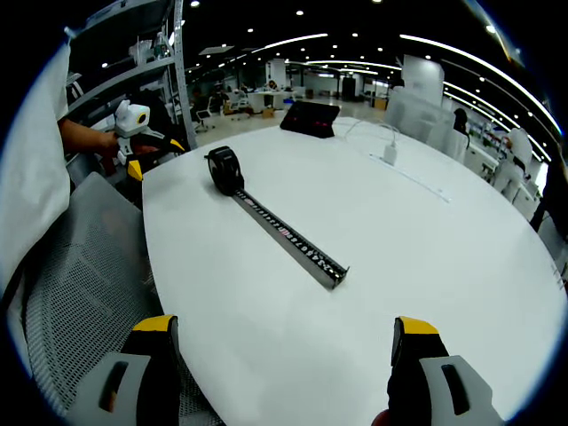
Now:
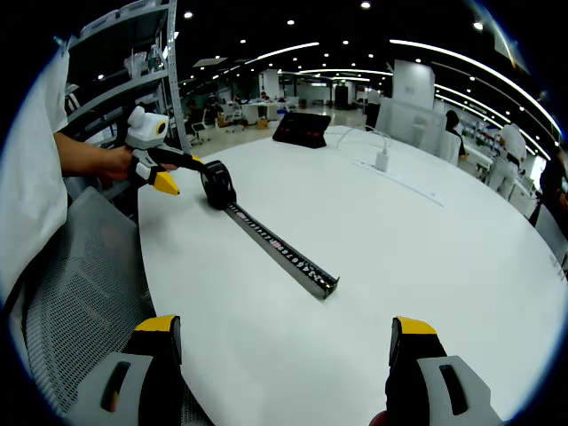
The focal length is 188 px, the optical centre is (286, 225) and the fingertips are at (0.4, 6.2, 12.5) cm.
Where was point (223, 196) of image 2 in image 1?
[230, 182]
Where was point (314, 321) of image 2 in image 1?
[320, 313]
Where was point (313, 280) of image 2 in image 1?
[323, 270]
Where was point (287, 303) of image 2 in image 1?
[295, 292]
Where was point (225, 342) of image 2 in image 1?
[230, 330]
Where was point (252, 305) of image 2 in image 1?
[259, 294]
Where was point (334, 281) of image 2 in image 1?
[343, 271]
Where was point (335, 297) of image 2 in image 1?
[343, 287]
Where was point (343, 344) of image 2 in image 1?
[349, 337]
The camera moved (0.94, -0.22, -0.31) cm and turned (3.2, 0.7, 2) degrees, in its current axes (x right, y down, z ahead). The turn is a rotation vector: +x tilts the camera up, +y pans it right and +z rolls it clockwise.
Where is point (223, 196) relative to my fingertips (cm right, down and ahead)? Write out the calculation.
Match in image 1: (230, 182)
Lens distortion: small
With the camera's turn undone = (230, 182) rotated by (-3.2, -0.7, -2) degrees = (227, 195)
Disparity in x = 227 − 223 = 4 px, too small to triangulate
Depth by eye ≈ 33.0 cm
Right of the camera ≈ -11.7 cm
Down from the camera ≈ -5.3 cm
Offset = (right, down, depth) − fingertips = (-11.7, -5.3, 33.0) − (0.4, 6.2, 12.5) = (-12.1, -11.5, 20.5) cm
Would the fingertips close on that exact spot? no
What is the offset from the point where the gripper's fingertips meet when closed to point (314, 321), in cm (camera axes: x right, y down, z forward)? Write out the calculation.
Match in image 1: (320, 313)
Lens distortion: small
With the camera's turn undone = (320, 313) rotated by (-3.2, -0.7, -2) degrees = (322, 325)
Disparity in x = 322 − 314 = 8 px, too small to triangulate
Depth by eye ≈ 17.8 cm
Right of the camera ≈ 2.9 cm
Down from the camera ≈ 10.1 cm
Offset = (right, down, depth) − fingertips = (2.9, 10.1, 17.8) − (0.4, 6.2, 12.5) = (2.5, 3.9, 5.3) cm
Would the fingertips close on that exact spot? no
